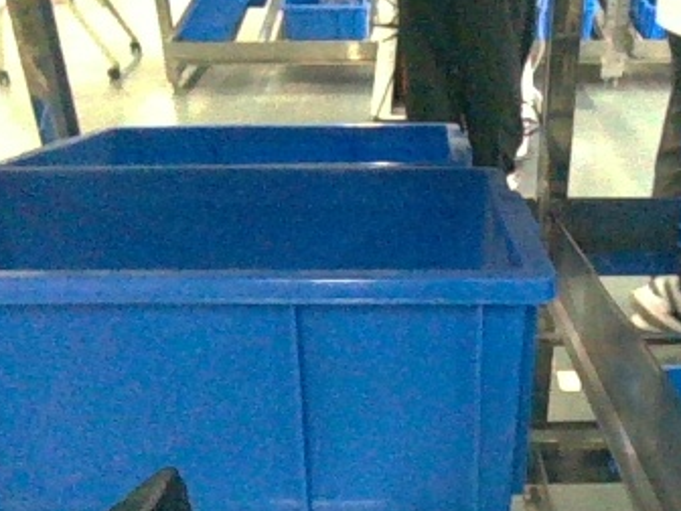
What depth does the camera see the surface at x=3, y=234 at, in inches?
approx. 32 in
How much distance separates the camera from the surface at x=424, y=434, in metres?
approx. 0.47 m
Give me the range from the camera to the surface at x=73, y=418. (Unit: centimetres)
approx. 48 cm
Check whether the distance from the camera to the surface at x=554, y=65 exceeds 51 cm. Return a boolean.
true
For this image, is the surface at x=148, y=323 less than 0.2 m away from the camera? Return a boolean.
false
